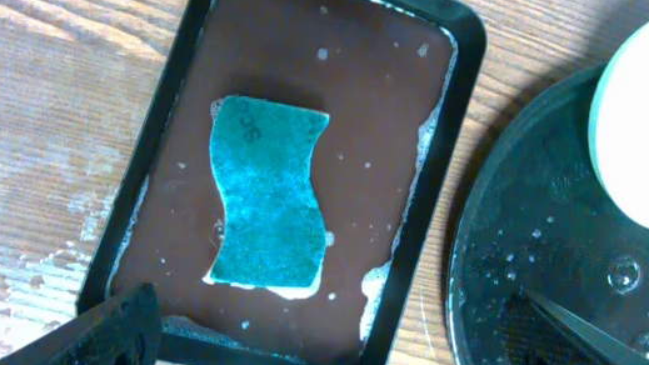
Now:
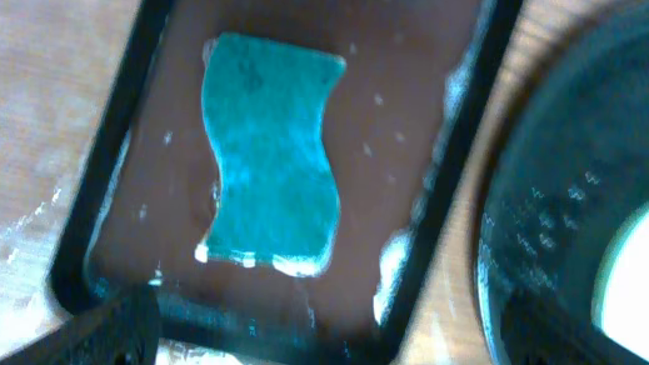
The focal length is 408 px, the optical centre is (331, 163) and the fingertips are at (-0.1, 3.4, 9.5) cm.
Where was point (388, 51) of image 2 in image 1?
[367, 106]
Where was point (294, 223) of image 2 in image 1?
[287, 252]
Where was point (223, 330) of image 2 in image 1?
[225, 350]
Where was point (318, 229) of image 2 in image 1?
[308, 257]
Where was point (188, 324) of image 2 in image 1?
[193, 342]
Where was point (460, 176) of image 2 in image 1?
[434, 210]
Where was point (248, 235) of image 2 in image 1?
[248, 263]
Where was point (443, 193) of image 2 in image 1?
[417, 226]
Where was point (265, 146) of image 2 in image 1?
[262, 187]
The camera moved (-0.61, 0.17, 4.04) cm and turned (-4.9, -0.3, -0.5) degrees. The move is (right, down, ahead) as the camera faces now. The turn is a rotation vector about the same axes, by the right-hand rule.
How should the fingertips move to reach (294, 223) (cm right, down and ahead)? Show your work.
Match in image 1: (287, 252)
Lens distortion: small
Without the rotation = (287, 252) rotated by (4.9, 0.3, 0.5) degrees = (289, 216)
Disparity in y = 216 - 223 = -7 px, too small to triangulate
Depth ≈ 22.6 cm
Right of the camera = (x - centre x) · depth / focal length = (294 - 331) · 22.6 / 408 = -2.0 cm
Down from the camera = (y - centre y) · depth / focal length = (223 - 163) · 22.6 / 408 = 3.3 cm
Offset = (right, down, depth) - fingertips = (-2.0, 3.3, 22.6) - (-0.1, 3.4, 9.5) = (-1.9, -0.1, 13.1) cm
Between the fingers? no
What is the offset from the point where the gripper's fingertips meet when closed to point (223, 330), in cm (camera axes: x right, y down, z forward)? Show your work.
Match in image 1: (225, 350)
Lens distortion: small
Without the rotation = (225, 350) rotated by (4.9, 0.3, 0.5) degrees = (229, 308)
Disparity in y = 308 - 330 = -22 px
Pixels from centre = 308 - 163 = 145 px
Depth = (focal length · move down - pixels from centre · move ahead) / disparity = (408 · 0.17 - 145 · 4.04) / (-22) = (69.36 - 585.8) / (-22) = -516.44 / (-22) = 23.5 cm
Right of the camera = (x - centre x) · depth / focal length = (223 - 331) · 23.5 / 408 = -6.2 cm
Down from the camera = (y - centre y) · depth / focal length = (330 - 163) · 23.5 / 408 = 9.6 cm
Offset = (right, down, depth) - fingertips = (-6.2, 9.6, 23.5) - (-0.1, 3.4, 9.5) = (-6.1, 6.2, 14.0) cm
Between the fingers? no
